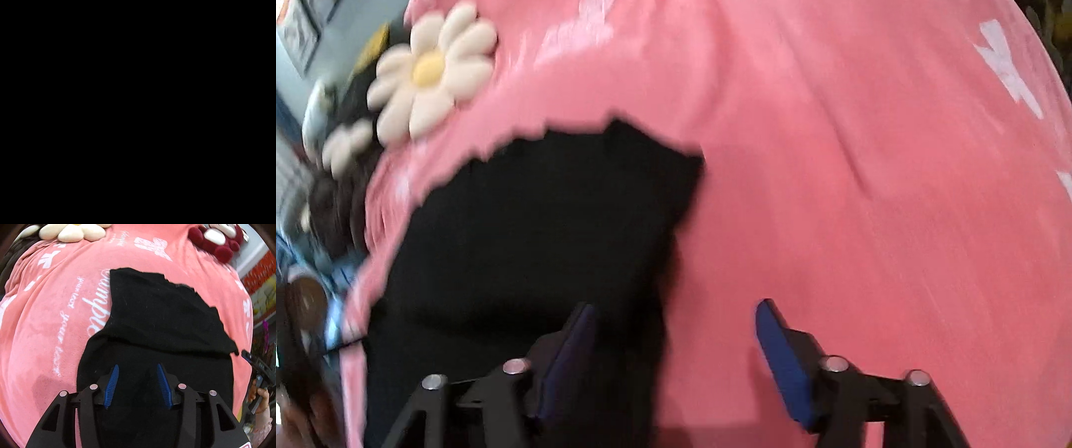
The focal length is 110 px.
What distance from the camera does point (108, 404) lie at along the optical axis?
67 mm

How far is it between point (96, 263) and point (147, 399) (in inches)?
13.34

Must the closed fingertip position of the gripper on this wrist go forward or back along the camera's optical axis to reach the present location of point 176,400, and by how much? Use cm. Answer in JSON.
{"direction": "back", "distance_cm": 6.7}

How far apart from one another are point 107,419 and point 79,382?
5.8cm

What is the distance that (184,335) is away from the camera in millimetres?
184

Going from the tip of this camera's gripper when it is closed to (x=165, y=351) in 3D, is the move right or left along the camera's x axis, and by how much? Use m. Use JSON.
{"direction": "right", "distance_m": 0.042}

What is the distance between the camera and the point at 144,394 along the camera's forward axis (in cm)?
12.8

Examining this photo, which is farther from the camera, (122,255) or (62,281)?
(122,255)

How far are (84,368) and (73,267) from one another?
289 millimetres

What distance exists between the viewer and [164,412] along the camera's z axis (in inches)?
4.82

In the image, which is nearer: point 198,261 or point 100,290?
point 100,290

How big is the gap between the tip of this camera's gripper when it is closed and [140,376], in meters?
0.01

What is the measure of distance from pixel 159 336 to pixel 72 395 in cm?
14.2

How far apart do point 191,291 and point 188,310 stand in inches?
3.96

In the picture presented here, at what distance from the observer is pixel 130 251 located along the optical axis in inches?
13.22

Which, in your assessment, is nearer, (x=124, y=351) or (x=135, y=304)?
(x=124, y=351)

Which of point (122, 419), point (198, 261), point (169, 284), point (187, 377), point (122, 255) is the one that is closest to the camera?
point (122, 419)

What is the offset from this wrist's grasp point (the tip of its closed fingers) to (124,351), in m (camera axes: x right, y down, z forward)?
(-0.019, -0.018, 0.016)

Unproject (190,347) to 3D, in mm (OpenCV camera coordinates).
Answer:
(94, 14, 177)

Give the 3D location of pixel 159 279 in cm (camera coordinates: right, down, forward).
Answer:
(5.2, -15.2, 23.7)

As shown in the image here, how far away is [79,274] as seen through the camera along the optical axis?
0.20 meters

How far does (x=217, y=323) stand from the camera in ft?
0.85

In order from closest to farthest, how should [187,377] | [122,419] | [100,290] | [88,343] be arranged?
1. [122,419]
2. [88,343]
3. [187,377]
4. [100,290]

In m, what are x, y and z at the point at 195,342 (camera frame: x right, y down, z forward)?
(0.111, 0.005, 0.186)

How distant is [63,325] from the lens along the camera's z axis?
0.14 m

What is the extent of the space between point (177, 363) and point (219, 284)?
597 millimetres

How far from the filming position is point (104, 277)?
207 millimetres
